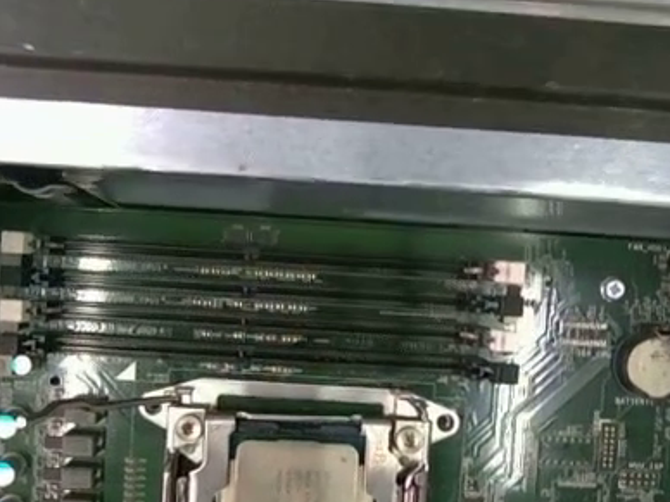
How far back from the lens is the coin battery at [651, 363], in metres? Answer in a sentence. Along the camera's viewing axis, the coin battery at [651, 363] is 0.224 m out.
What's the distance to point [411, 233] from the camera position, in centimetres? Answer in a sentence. Seen from the camera, point [411, 233] lies at a depth of 22.1 cm.
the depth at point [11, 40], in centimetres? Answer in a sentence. From where the picture was taken, point [11, 40] is about 6.7 cm away.
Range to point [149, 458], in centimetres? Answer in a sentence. Looking through the camera, point [149, 458] is about 21.3 cm away.
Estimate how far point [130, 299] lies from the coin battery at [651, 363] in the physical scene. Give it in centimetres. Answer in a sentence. The direct distance between the coin battery at [651, 363] and point [130, 299] works out to 16.7 cm.
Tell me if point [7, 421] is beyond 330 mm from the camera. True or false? False
